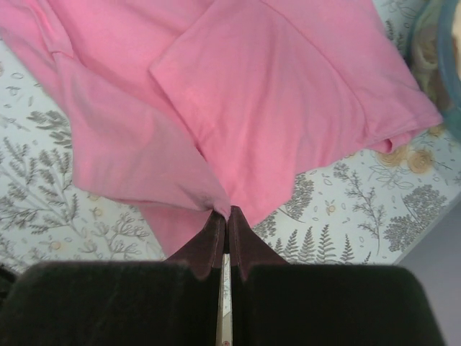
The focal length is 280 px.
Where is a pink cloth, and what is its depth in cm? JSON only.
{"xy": [199, 104], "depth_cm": 26.0}
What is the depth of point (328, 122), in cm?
28.8
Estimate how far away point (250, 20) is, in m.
0.253
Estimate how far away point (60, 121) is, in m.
0.251
